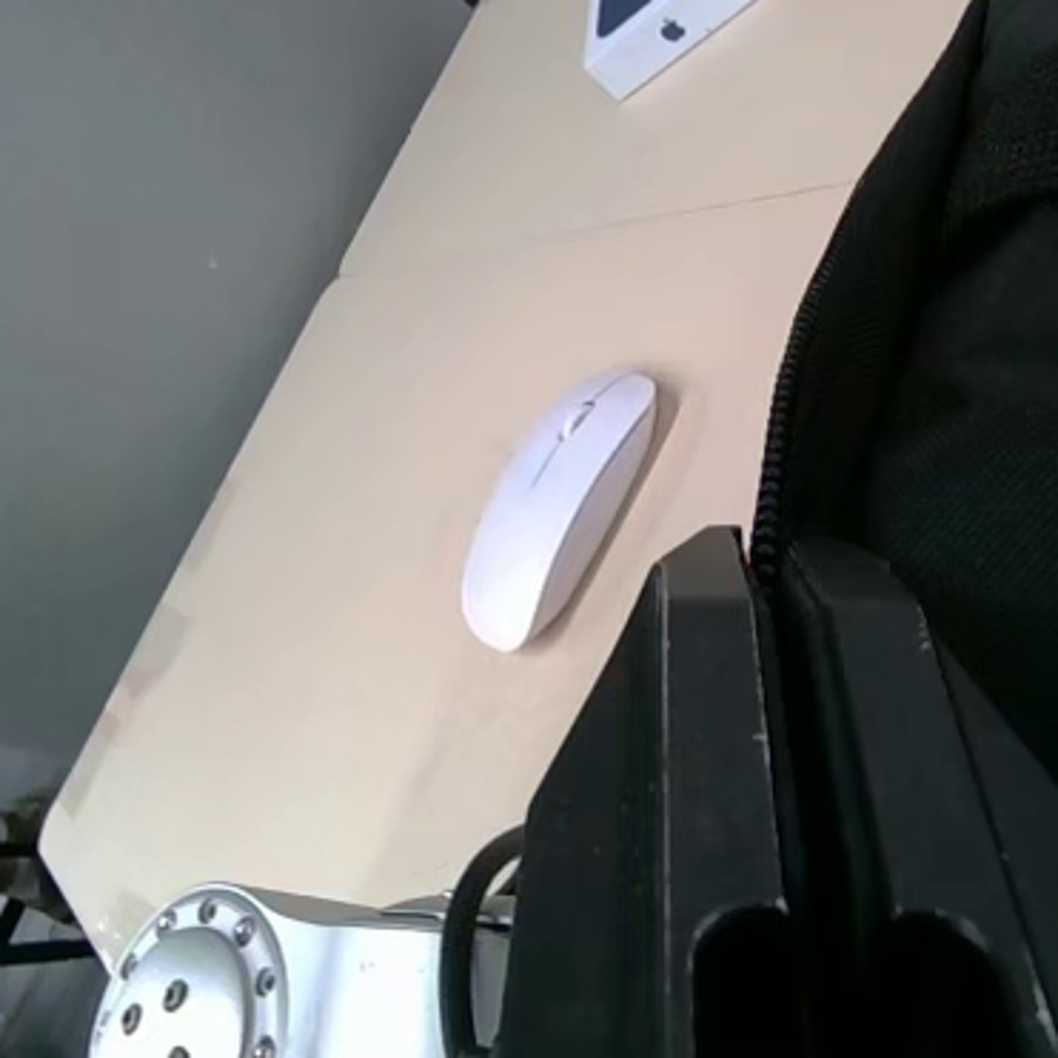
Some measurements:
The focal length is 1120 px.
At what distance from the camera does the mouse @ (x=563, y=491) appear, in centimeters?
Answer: I'd say 39.8 centimeters.
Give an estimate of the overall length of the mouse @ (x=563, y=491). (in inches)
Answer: close to 4.3 inches
